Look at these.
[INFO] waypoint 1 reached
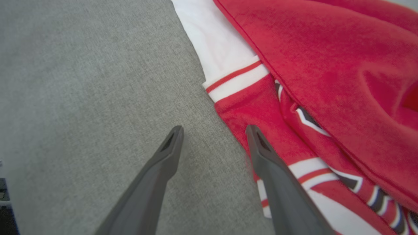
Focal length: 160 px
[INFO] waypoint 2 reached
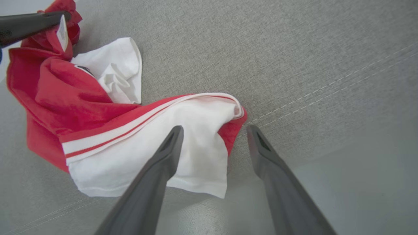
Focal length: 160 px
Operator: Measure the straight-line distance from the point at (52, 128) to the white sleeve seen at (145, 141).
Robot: The distance is about 8.2cm.
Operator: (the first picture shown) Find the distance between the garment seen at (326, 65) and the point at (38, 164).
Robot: Around 18.8cm.
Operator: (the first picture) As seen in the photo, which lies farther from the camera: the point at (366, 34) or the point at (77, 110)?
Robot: Farther: the point at (77, 110)
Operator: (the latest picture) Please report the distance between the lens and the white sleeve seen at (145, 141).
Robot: About 11.8cm from the camera.
